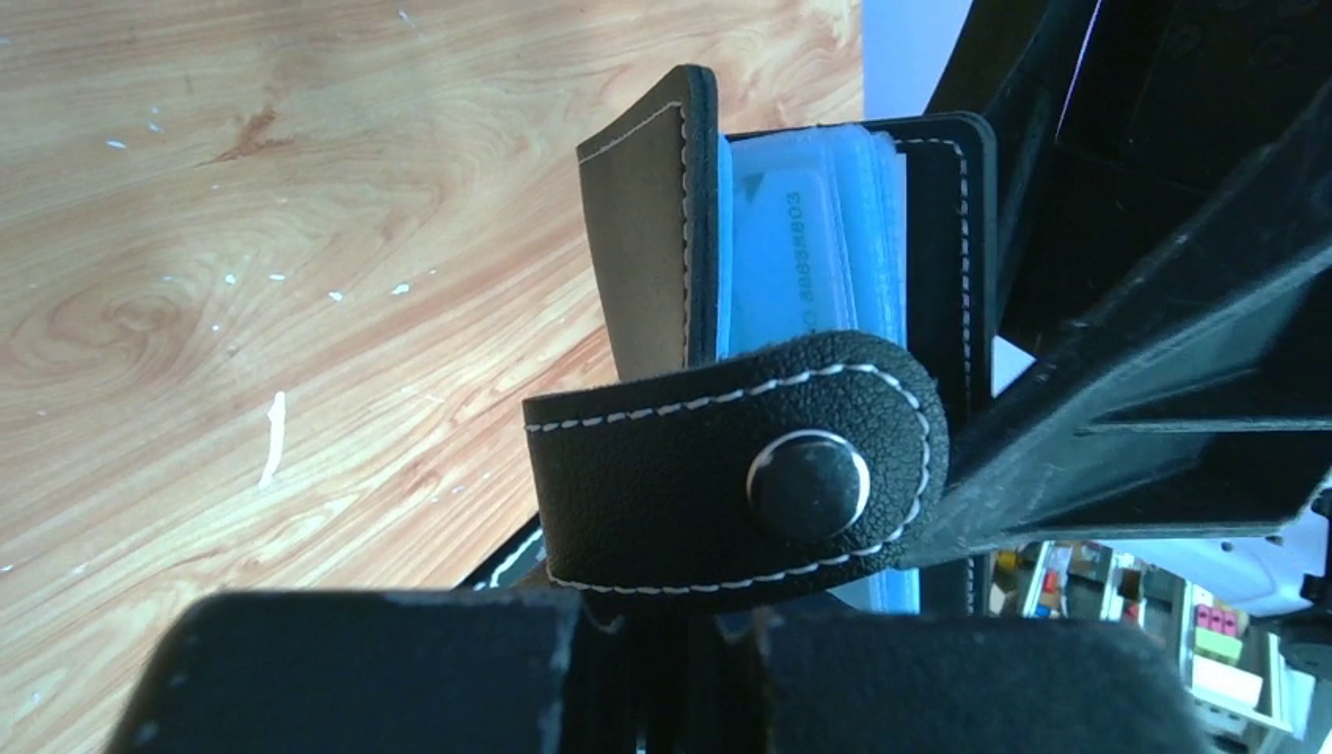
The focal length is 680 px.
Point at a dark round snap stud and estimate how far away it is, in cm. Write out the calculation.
Position in the image: (806, 486)
Endpoints: (758, 519), (858, 452)
Size in pixels = √((858 - 758)² + (519 - 452)²) = 120 px
Physical size ≈ 1.2 cm
Distance from the camera = focal length · physical size / size in pixels = 680 · 1.2 / 120 = 6.8 cm
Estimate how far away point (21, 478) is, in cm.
18.1
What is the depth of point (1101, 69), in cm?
13.8
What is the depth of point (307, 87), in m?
0.221
